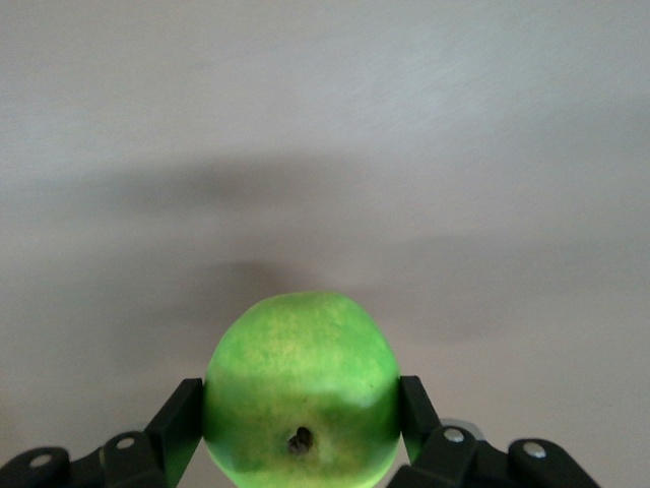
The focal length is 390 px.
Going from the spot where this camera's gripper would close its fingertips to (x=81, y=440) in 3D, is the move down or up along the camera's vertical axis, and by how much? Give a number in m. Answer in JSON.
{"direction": "down", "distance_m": 0.094}

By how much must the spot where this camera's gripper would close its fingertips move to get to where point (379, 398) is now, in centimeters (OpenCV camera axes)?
(2.9, -0.6, -2.6)

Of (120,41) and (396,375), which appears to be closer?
(396,375)

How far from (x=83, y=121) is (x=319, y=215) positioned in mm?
159

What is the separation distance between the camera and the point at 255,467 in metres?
0.13

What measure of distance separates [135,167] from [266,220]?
9.0cm

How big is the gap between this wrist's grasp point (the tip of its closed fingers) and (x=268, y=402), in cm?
3.6

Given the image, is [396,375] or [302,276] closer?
[396,375]

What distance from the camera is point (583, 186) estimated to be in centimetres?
25.6

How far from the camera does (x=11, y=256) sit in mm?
267

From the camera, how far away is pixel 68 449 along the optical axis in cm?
30.8

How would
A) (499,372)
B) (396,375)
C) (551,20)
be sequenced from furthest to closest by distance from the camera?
(499,372), (551,20), (396,375)

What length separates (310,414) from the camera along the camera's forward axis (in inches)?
5.13

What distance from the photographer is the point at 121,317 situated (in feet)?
0.92

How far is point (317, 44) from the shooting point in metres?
0.23

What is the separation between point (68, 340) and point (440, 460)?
28.6cm

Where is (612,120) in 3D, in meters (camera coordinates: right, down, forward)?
(0.180, -0.079, 0.245)

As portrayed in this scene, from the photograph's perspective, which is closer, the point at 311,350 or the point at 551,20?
the point at 311,350

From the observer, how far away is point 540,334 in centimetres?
28.3

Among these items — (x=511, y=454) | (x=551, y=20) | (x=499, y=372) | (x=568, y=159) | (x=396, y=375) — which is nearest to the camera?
(x=511, y=454)

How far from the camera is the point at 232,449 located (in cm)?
13.2

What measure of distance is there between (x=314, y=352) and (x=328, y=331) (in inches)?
0.40

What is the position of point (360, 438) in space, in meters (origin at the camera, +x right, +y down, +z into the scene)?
(0.011, 0.066, 0.133)

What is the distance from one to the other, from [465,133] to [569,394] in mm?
214

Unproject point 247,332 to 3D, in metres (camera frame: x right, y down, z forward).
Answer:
(-0.030, 0.033, 0.147)

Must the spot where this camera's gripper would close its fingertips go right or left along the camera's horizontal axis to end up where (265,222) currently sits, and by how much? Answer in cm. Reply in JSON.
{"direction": "left", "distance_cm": 3.0}

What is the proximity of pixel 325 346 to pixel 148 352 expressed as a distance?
0.657ft
